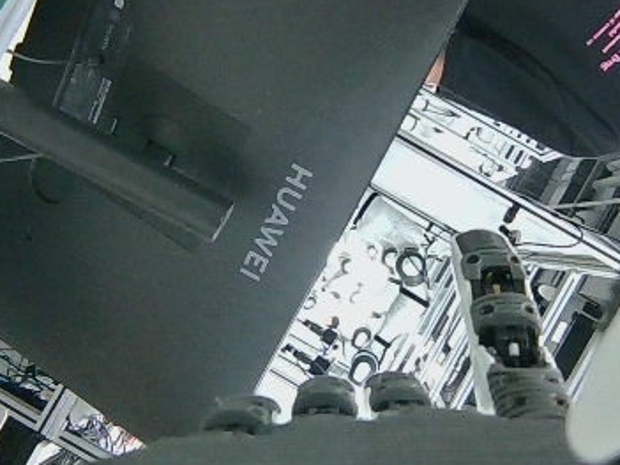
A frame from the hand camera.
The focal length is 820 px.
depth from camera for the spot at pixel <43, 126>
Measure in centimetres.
61.7 cm.
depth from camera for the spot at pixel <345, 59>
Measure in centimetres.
60.9 cm.
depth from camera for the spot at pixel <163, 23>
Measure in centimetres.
65.5 cm.
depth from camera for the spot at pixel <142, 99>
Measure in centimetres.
67.6 cm.
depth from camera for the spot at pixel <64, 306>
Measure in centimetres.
75.1 cm.
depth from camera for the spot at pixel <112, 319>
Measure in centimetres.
73.3 cm.
